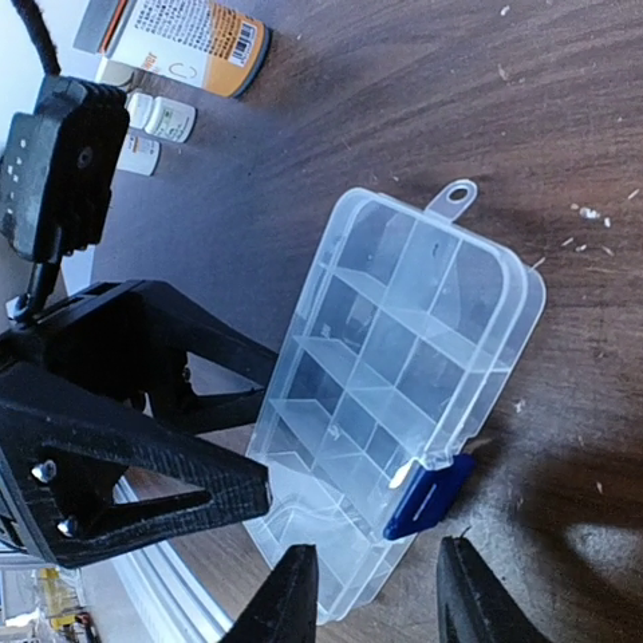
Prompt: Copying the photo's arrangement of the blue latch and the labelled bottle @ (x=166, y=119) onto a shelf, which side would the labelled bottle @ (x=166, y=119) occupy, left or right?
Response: left

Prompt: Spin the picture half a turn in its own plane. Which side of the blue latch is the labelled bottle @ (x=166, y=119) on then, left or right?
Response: right

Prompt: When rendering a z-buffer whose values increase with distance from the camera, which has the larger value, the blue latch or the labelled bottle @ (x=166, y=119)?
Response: the labelled bottle

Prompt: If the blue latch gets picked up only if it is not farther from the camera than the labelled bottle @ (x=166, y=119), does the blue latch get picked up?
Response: yes

